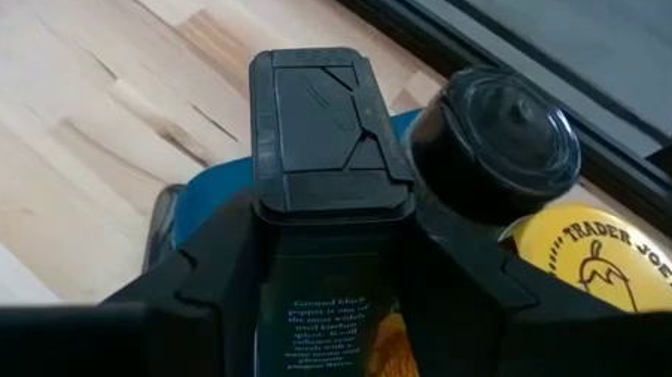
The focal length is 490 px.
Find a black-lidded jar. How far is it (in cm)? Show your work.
Position in the image: (493, 140)
Opposite edges: (435, 98), (551, 199)
Size in the image = √((551 - 435)² + (199 - 98)²) = 154 px
Actual size ≈ 4.0 cm
Depth = focal length · actual size / size in the image = 490 · 4.0 / 154 = 12.7 cm
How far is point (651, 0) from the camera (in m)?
2.154
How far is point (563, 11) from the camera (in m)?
1.956
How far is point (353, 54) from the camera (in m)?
0.124
